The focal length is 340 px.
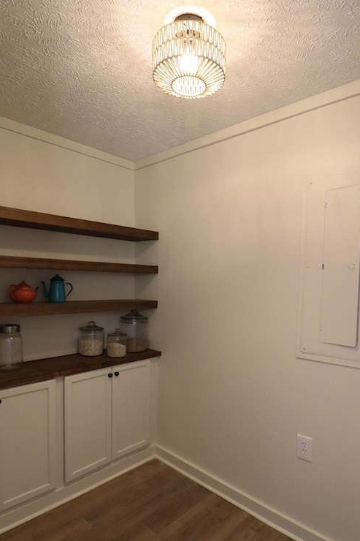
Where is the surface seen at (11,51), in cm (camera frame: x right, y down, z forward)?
(-73, -94, 160)

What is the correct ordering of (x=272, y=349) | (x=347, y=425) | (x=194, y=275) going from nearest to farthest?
(x=347, y=425) < (x=272, y=349) < (x=194, y=275)

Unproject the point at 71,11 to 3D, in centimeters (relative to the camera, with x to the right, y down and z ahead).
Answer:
(-40, -95, 137)

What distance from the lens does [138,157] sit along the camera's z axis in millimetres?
2911

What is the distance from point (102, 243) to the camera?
281cm

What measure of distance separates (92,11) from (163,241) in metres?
1.59

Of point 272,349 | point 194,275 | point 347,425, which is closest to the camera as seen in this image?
point 347,425

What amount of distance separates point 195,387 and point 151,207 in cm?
145

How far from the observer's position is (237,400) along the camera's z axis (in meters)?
2.18

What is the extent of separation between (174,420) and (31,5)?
8.27ft

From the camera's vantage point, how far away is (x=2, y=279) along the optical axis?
2.23 metres

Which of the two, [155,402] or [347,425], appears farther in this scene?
[155,402]

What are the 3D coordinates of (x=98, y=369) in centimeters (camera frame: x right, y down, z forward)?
(-55, 68, 234)

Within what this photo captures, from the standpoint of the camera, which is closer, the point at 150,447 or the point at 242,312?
the point at 242,312

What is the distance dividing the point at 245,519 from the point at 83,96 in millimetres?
2620

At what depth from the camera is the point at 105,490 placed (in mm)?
2267

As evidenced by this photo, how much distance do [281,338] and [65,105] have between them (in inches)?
71.7

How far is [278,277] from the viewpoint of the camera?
2002 millimetres

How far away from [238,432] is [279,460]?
0.31m

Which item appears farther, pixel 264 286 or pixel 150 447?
pixel 150 447

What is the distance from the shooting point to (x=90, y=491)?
225 centimetres

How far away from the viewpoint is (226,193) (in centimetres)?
232

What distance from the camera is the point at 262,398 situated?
205 centimetres
